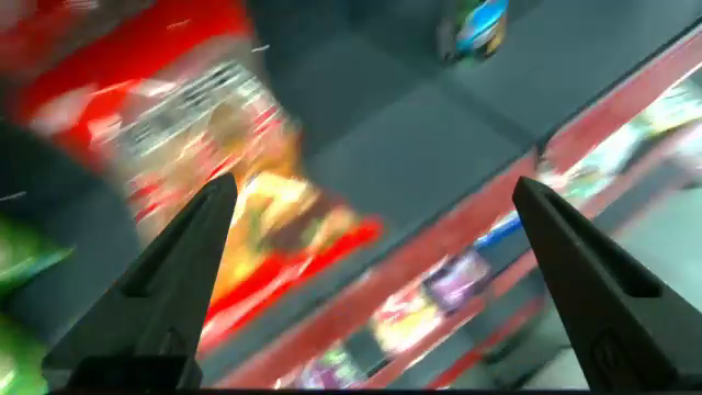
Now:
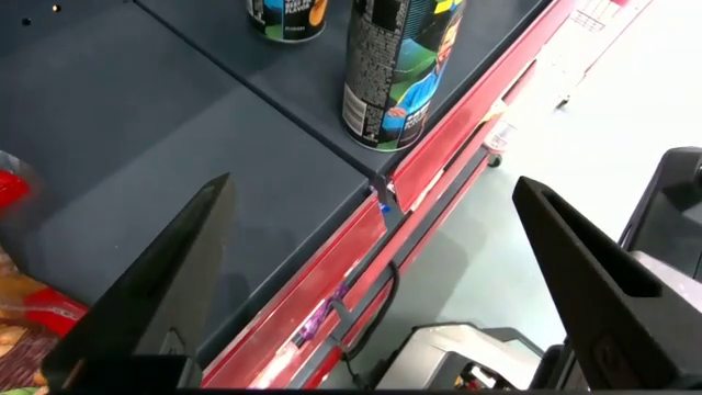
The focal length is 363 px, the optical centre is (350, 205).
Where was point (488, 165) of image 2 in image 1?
[681, 187]
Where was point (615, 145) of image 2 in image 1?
out of view
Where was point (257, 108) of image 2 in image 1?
[443, 97]
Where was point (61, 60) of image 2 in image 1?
[317, 69]
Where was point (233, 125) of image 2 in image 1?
[425, 109]
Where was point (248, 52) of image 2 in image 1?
[438, 57]
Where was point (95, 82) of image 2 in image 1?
[336, 82]
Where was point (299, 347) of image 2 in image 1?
[445, 321]
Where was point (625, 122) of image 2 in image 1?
out of view
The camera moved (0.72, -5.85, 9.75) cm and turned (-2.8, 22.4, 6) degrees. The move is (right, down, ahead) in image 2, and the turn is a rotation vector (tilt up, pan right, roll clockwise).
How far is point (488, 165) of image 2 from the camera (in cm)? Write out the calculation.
Same point in image 1: (681, 187)
Lens distortion: small
With the camera's turn undone = (681, 187) rotated by (2.8, -22.4, -6) degrees = (479, 154)
Parallax in y = 154 − 165 = -11 px
Pixels from centre = 154 − 205 = -51 px
Depth = (focal length × move down − pixels from centre × move ahead) / parallax = (363 × (-5.85) − (-51) × 9.75) / (-11) = (-2123.55 − (-497.25)) / (-11) = -1626.3 / (-11) = 147.8 cm
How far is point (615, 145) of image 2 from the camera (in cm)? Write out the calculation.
Same point in image 1: out of view, so can't triangulate
Depth ≈ 152.6 cm
